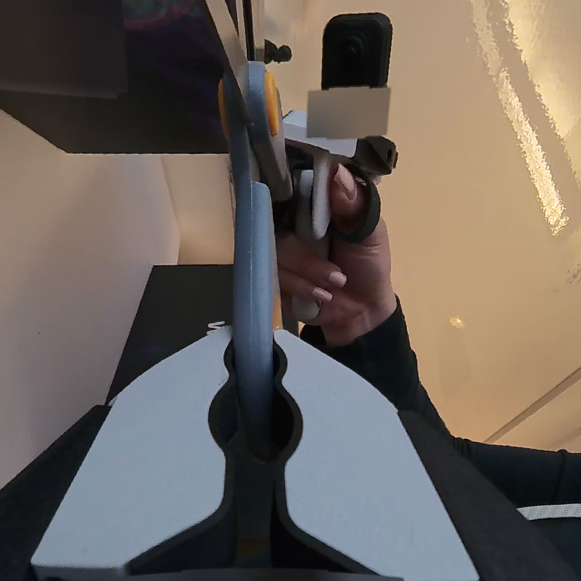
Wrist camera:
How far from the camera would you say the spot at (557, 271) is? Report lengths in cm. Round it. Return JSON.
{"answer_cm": 126}
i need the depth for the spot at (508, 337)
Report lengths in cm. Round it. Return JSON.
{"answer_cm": 151}
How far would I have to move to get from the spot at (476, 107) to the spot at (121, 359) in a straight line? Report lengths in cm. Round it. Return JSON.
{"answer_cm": 75}
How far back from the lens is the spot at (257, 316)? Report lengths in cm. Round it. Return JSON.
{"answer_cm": 11}
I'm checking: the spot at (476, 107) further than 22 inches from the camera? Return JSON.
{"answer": true}
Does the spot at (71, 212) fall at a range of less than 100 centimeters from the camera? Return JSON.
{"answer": true}
